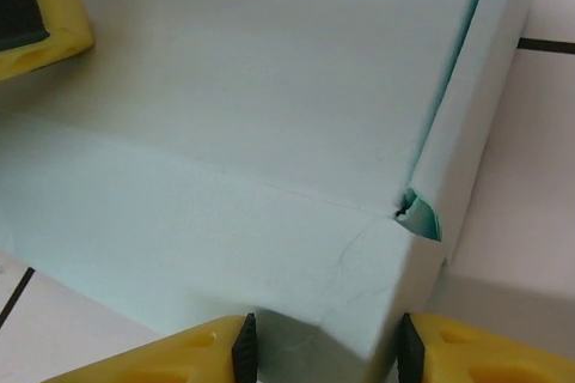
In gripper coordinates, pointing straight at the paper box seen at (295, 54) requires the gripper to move up.
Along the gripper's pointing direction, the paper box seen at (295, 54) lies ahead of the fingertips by 4.1 cm.
